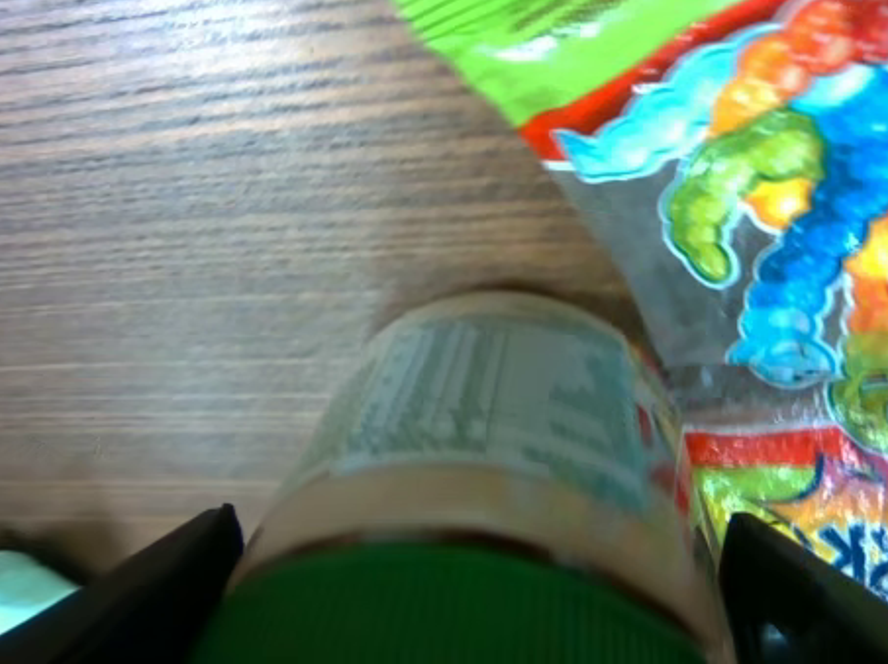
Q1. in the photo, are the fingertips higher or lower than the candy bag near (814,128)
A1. In the photo, the fingertips appear lower than the candy bag near (814,128).

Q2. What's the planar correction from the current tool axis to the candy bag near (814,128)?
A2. In the plane at right angles to the fingers, the tool must move to align with the candy bag near (814,128) by 3.9 centimetres right and 6.0 centimetres up.

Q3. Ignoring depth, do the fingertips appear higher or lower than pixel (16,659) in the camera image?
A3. The fingertips are higher in the camera image.

